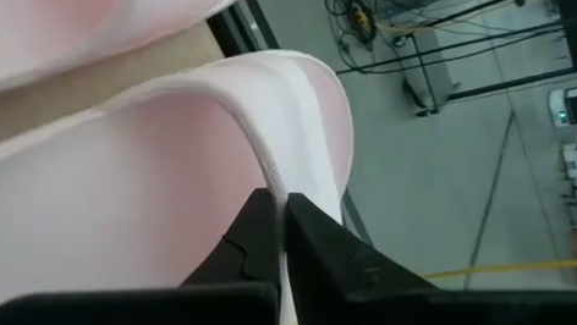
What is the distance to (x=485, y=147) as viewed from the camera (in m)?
3.404

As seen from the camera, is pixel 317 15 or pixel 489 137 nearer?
pixel 317 15

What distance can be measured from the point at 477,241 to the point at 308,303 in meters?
3.162

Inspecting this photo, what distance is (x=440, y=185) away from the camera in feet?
8.533

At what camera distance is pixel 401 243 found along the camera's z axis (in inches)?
84.18

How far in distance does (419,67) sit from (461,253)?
1228 millimetres

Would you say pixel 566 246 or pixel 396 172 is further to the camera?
pixel 566 246

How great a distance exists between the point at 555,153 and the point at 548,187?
1.864 feet

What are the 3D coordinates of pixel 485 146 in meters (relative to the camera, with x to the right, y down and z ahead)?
(1.614, -0.141, 3.410)

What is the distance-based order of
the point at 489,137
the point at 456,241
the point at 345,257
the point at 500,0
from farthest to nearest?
1. the point at 489,137
2. the point at 456,241
3. the point at 500,0
4. the point at 345,257

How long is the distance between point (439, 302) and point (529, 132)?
4.520 m

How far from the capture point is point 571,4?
6.527 feet

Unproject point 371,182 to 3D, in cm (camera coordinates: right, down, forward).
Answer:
(39.9, 9.7, 200.2)

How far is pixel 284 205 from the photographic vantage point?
0.329 feet

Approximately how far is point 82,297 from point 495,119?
4156mm

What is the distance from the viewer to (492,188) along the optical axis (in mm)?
3330

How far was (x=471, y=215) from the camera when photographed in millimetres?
2908

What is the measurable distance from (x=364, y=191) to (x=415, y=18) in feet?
3.999

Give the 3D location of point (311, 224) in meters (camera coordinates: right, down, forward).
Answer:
(0.005, 0.013, 0.086)

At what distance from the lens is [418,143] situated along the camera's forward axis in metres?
2.466

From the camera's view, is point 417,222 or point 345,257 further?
point 417,222

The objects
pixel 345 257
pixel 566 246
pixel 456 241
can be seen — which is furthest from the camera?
pixel 566 246

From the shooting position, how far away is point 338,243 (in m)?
0.077
